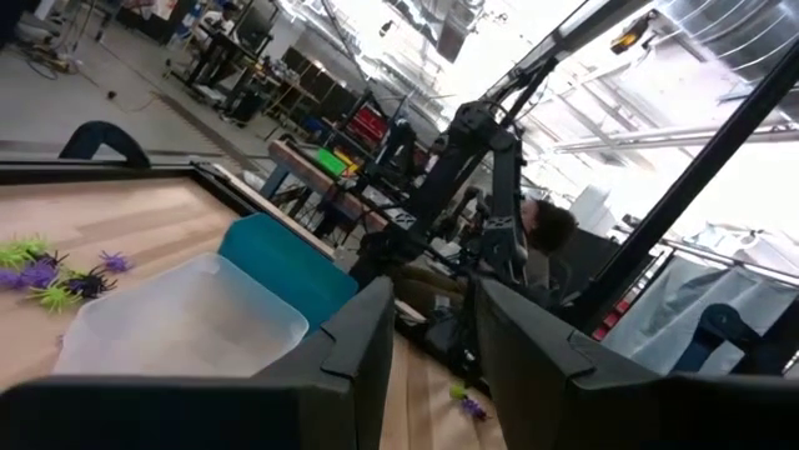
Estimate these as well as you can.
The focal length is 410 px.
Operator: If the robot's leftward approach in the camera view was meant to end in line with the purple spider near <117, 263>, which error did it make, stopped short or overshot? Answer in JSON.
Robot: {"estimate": "stopped short"}
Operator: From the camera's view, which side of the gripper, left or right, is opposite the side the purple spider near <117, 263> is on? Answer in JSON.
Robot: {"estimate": "right"}
